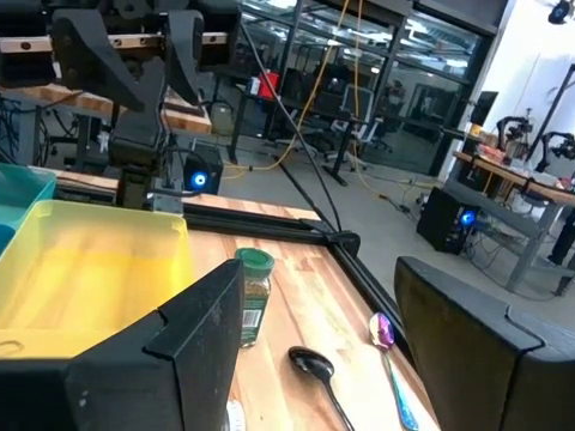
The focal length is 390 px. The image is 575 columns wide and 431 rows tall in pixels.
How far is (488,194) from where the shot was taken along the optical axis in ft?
11.55

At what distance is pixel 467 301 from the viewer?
8.0 centimetres

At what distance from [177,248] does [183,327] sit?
499 millimetres

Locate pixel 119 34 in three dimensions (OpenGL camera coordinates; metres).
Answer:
(-0.126, 0.136, -0.292)

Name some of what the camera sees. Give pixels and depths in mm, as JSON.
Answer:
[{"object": "yellow tray", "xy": [90, 281], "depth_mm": 483}]

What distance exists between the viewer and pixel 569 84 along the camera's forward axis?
4.05m

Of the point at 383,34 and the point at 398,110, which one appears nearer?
the point at 383,34

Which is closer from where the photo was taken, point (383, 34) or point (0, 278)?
point (0, 278)

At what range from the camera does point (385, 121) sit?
16.845 ft

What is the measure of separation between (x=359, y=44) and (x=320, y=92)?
69.7 centimetres

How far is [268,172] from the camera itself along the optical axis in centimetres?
414.4

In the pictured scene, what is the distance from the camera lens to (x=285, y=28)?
166.79 inches

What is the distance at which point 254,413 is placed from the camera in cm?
37.1

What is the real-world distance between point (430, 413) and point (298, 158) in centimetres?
458.8

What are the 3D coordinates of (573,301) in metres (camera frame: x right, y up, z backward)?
(2.376, -0.712, -3.190)

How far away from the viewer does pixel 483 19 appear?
4.79 metres

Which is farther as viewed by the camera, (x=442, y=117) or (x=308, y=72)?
(x=442, y=117)

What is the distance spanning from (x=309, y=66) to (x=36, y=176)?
164.21 inches
